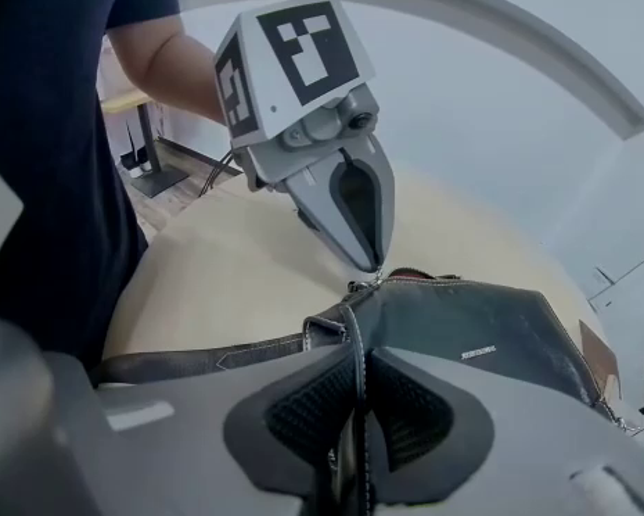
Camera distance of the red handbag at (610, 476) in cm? no red handbag in view
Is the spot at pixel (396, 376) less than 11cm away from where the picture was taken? yes
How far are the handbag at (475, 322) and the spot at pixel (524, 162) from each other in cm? 106.6
